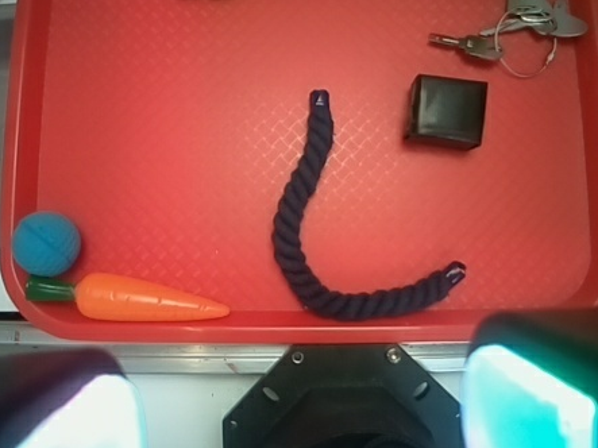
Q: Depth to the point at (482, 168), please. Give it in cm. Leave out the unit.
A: 30.2
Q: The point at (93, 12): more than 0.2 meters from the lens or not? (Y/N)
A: Y
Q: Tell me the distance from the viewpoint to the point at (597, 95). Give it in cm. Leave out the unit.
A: 29.8
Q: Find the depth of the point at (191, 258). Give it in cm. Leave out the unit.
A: 29.7
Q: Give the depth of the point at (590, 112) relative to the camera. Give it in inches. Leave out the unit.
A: 11.9
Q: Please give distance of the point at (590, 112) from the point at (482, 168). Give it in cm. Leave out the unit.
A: 9.0
